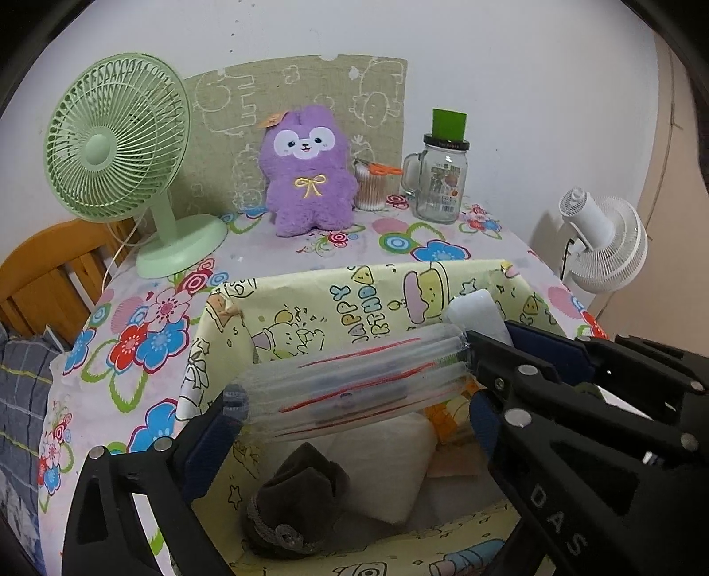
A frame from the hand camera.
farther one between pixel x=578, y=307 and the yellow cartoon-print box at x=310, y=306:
pixel x=578, y=307
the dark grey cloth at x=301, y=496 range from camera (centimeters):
9
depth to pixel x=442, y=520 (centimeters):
13
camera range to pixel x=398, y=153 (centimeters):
46
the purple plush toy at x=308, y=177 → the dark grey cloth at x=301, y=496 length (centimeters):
37
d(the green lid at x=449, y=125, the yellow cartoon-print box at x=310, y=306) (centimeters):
35
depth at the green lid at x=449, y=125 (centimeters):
31
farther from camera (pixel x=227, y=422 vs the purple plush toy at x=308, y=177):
purple plush toy at x=308, y=177
